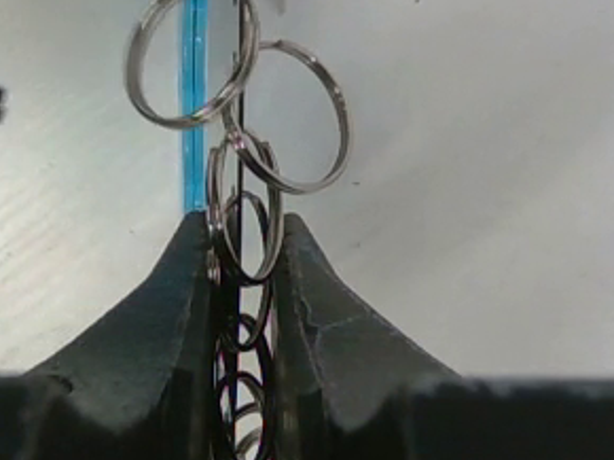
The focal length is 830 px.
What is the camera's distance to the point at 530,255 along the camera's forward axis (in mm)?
285

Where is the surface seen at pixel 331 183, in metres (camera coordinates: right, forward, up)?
(0.007, 0.262, 0.015)

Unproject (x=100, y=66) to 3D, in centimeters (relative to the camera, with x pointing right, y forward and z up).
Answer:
(-6.0, 23.4, 4.7)

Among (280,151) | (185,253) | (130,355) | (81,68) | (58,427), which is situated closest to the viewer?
(58,427)

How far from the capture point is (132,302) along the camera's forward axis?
10.1cm

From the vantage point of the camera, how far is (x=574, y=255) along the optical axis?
11.38 inches

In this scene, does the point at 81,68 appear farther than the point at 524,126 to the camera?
No

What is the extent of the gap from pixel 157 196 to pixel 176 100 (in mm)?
30

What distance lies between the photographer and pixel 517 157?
272 mm

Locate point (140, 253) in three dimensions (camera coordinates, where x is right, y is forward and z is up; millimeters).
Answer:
(-52, 256, -7)

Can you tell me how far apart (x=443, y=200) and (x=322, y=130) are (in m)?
0.05

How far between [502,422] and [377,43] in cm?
22.5

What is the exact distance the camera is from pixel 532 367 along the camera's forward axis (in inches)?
11.83

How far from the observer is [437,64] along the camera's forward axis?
0.26 metres

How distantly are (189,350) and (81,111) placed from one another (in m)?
0.17

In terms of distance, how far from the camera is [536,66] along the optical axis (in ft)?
0.86

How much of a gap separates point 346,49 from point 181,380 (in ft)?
0.60

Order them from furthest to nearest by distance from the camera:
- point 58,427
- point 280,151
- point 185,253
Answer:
point 280,151
point 185,253
point 58,427

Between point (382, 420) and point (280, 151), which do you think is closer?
point (382, 420)

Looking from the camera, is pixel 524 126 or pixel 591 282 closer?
pixel 524 126

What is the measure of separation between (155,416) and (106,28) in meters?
0.19

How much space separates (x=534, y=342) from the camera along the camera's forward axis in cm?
29.7

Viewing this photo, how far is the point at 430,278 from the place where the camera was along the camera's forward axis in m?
0.28
